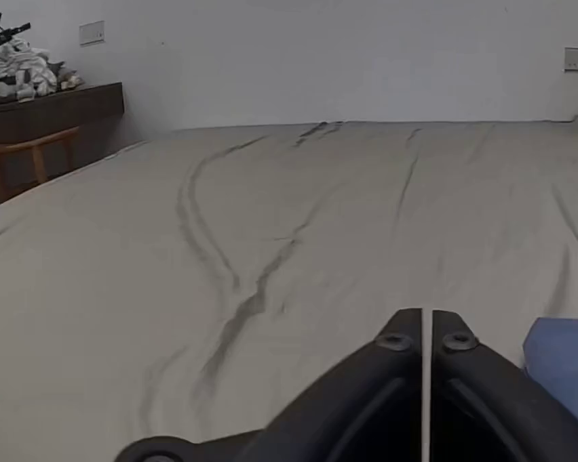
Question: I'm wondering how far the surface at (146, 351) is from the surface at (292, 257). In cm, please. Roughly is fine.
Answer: I'd say 24 centimeters.

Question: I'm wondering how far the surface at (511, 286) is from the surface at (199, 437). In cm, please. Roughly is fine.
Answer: I'd say 36 centimeters.

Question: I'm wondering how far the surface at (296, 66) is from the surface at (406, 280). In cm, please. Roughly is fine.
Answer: I'd say 116 centimeters.

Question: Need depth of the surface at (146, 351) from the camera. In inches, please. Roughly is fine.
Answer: 16 inches or so.

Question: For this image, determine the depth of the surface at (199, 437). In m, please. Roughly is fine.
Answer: It's about 0.30 meters away.

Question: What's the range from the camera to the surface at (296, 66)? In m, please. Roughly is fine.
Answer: 1.39 meters from the camera.

